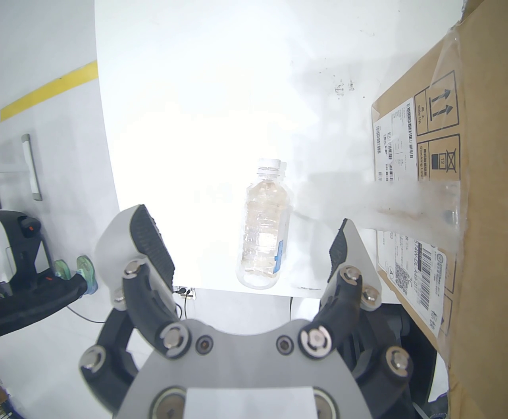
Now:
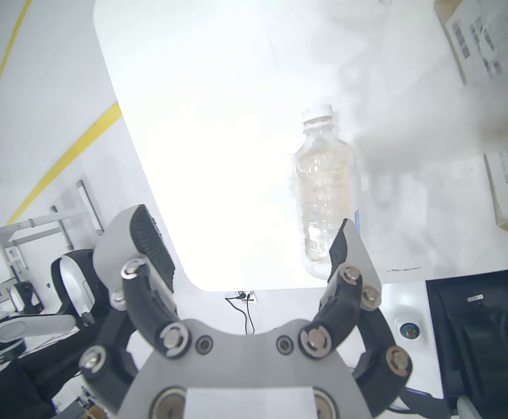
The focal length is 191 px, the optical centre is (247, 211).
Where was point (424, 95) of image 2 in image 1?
[346, 170]
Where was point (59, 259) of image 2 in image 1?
out of view
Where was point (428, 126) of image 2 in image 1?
[343, 192]
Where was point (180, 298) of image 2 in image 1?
hidden
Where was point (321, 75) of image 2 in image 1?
[280, 132]
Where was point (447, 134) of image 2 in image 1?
[354, 200]
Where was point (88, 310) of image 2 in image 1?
[7, 280]
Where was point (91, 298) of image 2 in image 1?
[12, 267]
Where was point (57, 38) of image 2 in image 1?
out of view
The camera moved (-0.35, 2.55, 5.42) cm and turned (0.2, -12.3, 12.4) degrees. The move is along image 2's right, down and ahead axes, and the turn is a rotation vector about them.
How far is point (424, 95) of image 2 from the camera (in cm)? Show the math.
In image 1: (346, 170)
Lens distortion: too large to triangulate
Estimated depth ≈ 17.6 cm
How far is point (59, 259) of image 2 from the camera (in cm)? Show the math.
In image 1: out of view, so can't triangulate
Estimated depth ≈ 136.7 cm
